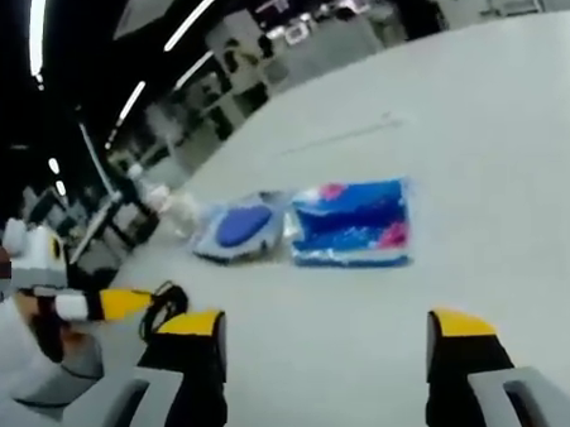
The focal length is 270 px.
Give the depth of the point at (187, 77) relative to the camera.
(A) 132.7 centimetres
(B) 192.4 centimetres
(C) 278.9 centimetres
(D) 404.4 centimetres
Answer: D
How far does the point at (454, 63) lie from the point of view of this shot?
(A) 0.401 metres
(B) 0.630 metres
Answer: A
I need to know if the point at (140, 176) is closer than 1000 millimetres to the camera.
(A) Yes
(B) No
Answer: A
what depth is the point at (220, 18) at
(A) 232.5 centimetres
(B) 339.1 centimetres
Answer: B
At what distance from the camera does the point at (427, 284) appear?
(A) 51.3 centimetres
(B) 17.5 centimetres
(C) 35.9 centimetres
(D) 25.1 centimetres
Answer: B
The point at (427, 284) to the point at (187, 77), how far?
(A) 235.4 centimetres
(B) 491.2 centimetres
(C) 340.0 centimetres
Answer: B
